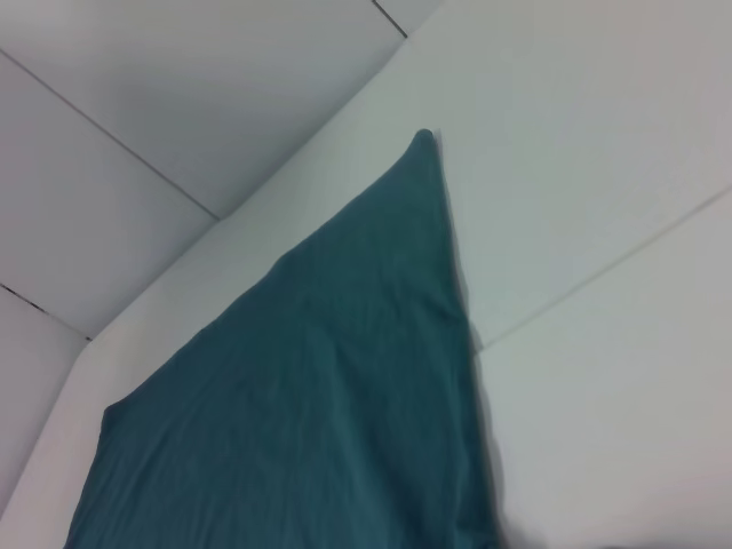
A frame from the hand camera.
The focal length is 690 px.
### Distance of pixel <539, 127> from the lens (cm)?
51.0 centimeters

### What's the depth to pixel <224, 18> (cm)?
86.0 centimeters

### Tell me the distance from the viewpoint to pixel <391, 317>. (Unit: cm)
49.7 centimeters

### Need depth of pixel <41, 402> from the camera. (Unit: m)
1.118 meters

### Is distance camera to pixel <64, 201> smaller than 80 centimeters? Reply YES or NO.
NO

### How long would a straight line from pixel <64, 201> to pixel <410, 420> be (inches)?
32.1 inches

